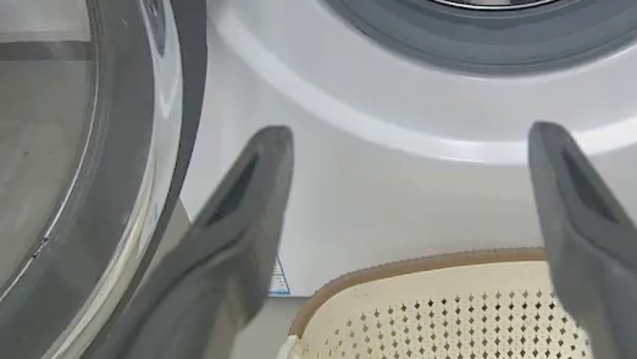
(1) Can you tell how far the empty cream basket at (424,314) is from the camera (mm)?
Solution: Close to 574 mm.
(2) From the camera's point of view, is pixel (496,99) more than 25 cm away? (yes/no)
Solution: Yes.
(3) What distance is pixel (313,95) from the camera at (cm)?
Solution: About 50.0 cm from the camera.
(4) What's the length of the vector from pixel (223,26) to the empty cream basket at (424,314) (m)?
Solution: I get 0.319 m.
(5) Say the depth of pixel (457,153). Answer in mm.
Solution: 506 mm, roughly.
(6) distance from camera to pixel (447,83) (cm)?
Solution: About 47.6 cm from the camera.
